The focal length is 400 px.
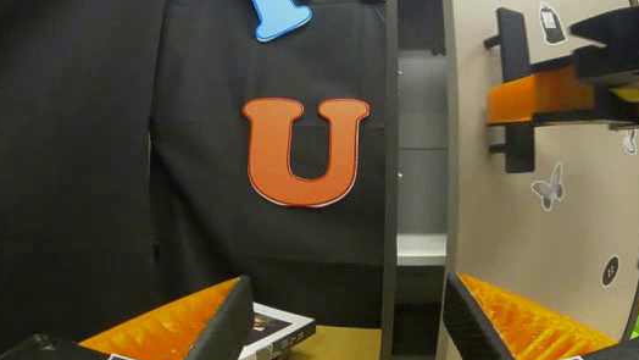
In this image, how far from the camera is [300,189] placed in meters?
0.899

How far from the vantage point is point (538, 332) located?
0.336ft

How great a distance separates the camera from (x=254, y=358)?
0.552m

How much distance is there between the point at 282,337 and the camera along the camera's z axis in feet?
2.039

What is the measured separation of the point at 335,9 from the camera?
0.957m

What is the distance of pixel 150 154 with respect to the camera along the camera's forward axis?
953 mm

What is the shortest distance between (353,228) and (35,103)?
793 millimetres

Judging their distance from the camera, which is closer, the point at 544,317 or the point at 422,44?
the point at 544,317

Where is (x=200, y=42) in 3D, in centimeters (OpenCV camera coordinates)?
(-33.1, -40.6, 95.8)

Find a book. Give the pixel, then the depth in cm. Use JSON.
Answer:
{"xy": [271, 344], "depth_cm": 59.1}

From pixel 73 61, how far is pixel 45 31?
116 millimetres

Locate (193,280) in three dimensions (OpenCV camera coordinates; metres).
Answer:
(-0.332, 0.308, 0.968)

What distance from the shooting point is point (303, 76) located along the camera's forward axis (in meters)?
0.938

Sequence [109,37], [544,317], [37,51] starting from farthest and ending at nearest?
[109,37], [37,51], [544,317]

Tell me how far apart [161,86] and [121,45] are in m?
0.162

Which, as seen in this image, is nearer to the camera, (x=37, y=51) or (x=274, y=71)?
(x=37, y=51)

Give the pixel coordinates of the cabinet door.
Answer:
[522, 70]

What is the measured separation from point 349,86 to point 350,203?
0.319 meters

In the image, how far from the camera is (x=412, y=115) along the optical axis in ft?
2.320
